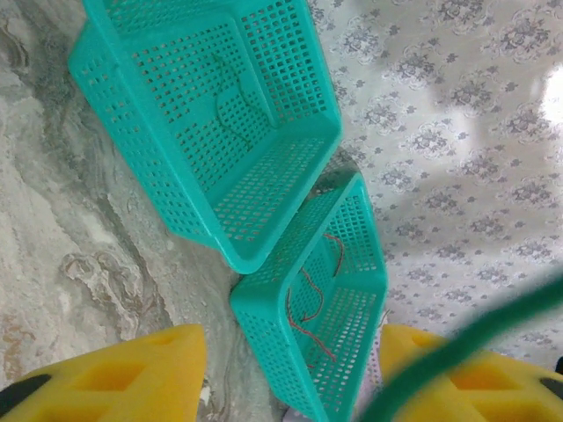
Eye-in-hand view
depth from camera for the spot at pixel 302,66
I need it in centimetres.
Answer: 51.4
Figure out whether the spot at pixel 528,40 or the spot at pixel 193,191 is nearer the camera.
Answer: spot at pixel 193,191
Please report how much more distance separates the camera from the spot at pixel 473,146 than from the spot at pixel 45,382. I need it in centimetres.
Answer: 46.0
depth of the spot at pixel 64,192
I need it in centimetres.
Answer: 28.4
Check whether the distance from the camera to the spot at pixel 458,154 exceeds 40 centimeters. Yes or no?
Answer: yes
